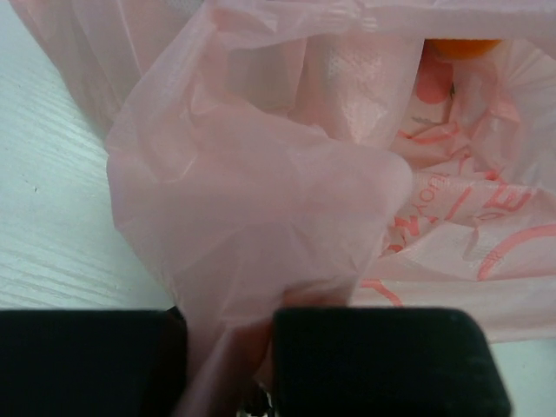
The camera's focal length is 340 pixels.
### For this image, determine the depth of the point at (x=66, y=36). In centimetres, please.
about 15.8 cm

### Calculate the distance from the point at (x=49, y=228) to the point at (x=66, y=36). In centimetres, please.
about 9.1 cm

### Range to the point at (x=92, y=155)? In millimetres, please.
about 164 mm

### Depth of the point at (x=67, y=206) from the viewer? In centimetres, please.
about 16.0 cm

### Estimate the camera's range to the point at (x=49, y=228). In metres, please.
about 0.157 m

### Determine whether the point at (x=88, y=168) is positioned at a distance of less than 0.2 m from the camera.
yep

